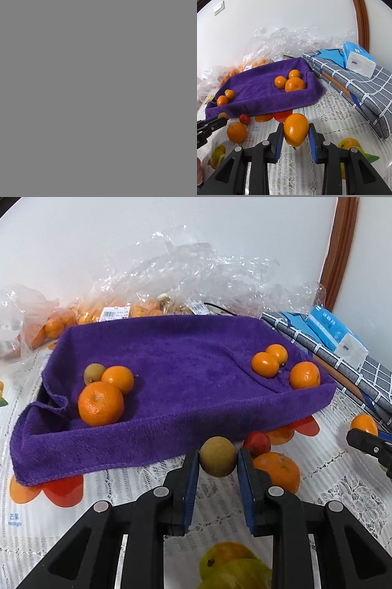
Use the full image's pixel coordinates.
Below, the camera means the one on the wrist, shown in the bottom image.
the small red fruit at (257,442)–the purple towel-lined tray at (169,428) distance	7 centimetres
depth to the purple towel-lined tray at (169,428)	14 centimetres
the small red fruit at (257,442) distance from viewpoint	15 centimetres
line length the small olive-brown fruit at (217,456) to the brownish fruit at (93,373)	15 centimetres
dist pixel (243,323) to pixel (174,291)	16 centimetres
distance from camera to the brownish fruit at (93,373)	18 centimetres
